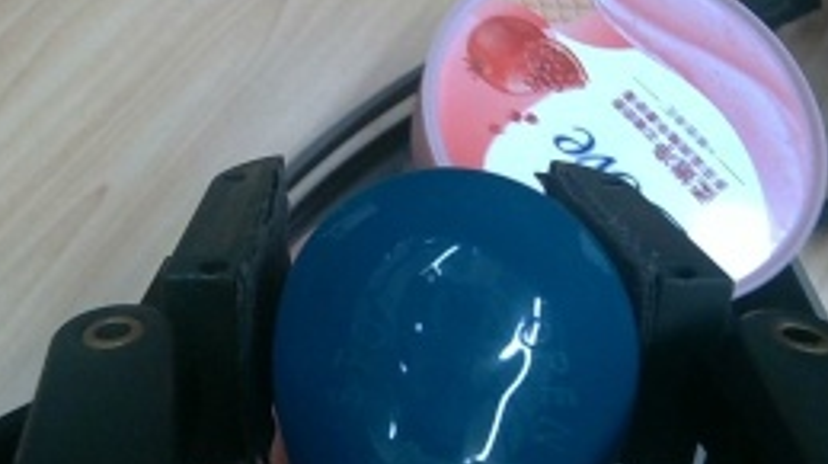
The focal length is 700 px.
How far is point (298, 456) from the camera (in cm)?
7.5
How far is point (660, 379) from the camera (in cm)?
7.9
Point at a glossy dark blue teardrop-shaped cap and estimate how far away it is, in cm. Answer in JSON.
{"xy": [458, 372], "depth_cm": 7.1}
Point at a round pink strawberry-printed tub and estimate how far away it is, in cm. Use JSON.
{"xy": [637, 116], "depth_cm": 16.2}
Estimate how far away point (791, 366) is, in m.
0.066
